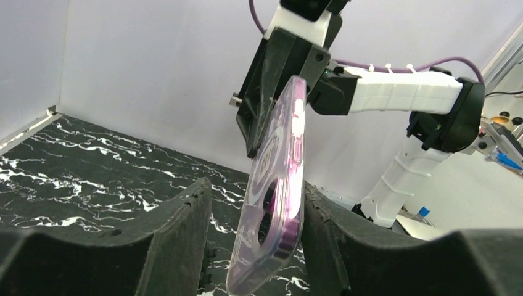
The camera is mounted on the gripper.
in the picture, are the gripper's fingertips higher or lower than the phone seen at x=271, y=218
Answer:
Higher.
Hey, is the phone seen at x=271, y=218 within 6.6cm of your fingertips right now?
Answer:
Yep.
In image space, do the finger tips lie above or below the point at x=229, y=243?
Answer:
Above.
